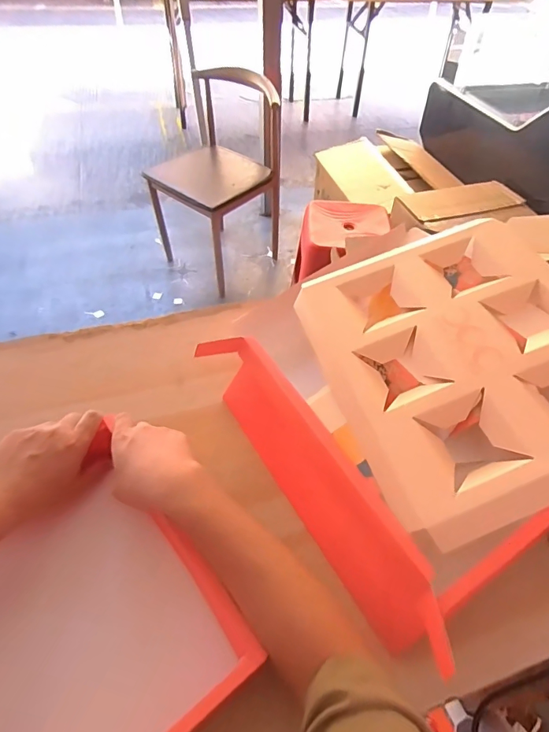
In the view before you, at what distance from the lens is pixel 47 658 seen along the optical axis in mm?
472

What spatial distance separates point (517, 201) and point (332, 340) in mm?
1380

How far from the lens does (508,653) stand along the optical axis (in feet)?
1.442

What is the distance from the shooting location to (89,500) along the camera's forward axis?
0.512m

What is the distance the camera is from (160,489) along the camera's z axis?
432 millimetres

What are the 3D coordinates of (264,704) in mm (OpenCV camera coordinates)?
(-8, 307, 415)

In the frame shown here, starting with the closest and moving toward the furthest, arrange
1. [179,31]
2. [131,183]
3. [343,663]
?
[343,663] → [179,31] → [131,183]

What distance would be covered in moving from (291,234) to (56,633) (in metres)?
1.793

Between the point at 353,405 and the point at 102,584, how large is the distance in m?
0.339

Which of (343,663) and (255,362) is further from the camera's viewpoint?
(255,362)

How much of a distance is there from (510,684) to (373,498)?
218 mm

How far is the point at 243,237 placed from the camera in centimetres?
200.7

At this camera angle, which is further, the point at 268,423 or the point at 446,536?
the point at 268,423

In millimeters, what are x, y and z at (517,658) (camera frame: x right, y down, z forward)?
(243, 291, 437)

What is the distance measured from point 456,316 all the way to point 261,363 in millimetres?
252

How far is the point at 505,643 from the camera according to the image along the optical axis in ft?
1.456

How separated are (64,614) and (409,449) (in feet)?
1.311

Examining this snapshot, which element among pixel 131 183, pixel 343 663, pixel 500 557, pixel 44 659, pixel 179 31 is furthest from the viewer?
pixel 131 183

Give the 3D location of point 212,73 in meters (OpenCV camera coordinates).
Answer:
(-0.209, -0.996, 1.478)

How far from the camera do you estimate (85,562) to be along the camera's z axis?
0.498 metres

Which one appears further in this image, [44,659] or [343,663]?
[44,659]

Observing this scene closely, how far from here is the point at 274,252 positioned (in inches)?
74.59

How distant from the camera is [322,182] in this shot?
6.303 feet
